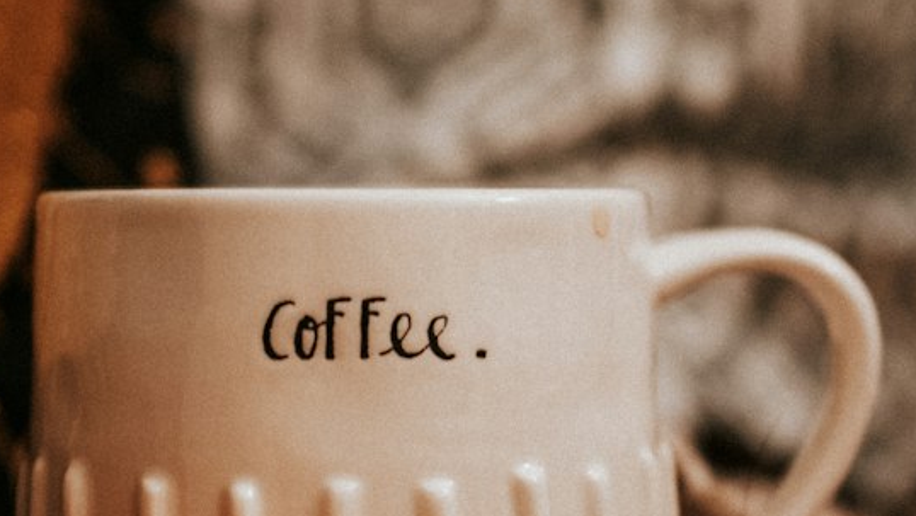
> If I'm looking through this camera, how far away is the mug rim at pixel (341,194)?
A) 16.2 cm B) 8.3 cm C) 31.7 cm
C
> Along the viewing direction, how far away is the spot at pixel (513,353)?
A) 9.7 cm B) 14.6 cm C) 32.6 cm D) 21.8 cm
C
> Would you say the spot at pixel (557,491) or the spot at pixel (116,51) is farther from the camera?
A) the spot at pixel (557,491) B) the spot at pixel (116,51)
B
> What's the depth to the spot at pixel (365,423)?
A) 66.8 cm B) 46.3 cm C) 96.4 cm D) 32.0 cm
D
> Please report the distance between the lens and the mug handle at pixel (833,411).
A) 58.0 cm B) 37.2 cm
B
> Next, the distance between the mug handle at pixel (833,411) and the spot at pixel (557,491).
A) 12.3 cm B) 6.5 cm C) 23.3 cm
B
